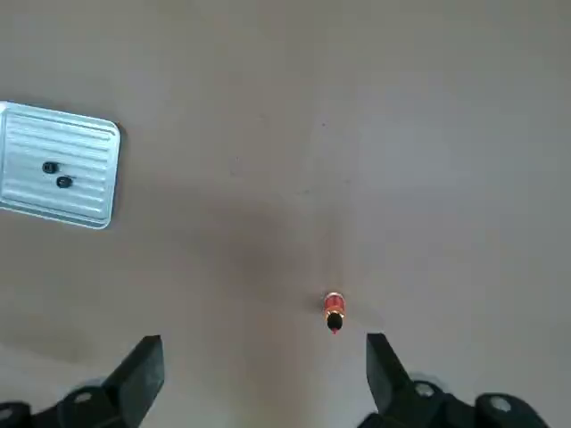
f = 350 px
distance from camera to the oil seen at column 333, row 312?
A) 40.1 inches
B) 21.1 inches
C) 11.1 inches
B
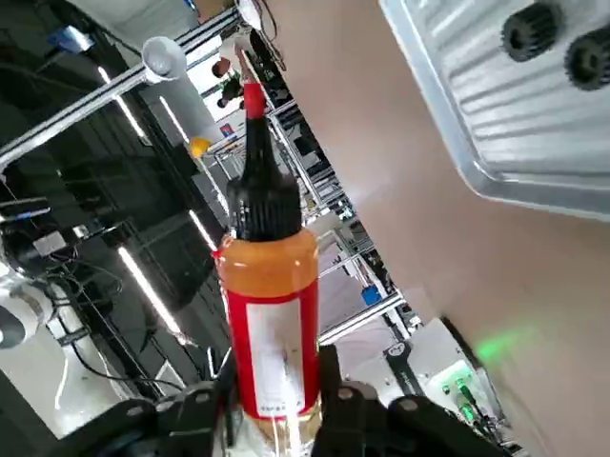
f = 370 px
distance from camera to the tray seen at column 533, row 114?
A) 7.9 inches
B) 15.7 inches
A
